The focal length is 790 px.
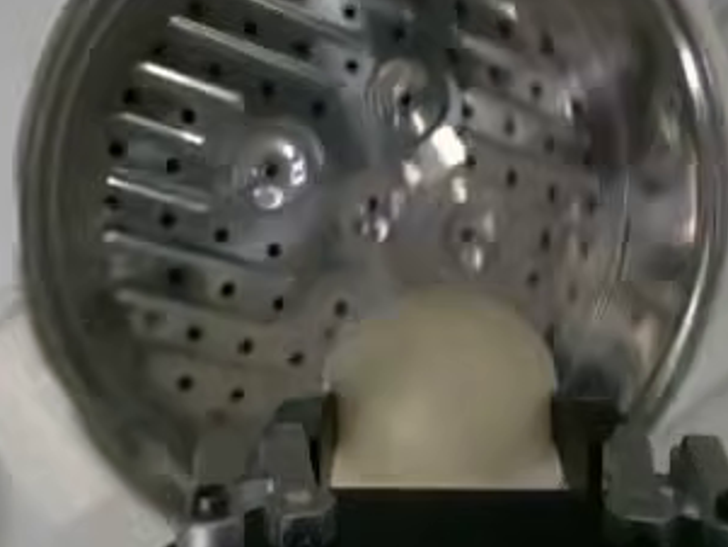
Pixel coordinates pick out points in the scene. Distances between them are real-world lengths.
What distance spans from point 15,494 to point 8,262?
14.0 centimetres

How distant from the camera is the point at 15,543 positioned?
49.6cm

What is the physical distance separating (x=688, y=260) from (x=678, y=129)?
5.8cm

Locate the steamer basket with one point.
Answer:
(376, 141)

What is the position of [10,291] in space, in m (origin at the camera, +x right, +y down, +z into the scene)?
(-0.203, 0.010, 0.470)

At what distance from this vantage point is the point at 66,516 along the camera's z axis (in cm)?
50.1

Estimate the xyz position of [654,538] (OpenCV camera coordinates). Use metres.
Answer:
(0.054, 0.049, 0.146)

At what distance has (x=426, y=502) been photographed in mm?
164

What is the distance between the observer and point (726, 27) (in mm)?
564

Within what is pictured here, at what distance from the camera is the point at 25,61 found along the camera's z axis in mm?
449

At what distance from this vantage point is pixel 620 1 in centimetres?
32.4

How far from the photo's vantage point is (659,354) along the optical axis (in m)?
0.35

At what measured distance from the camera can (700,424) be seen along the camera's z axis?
2.046ft
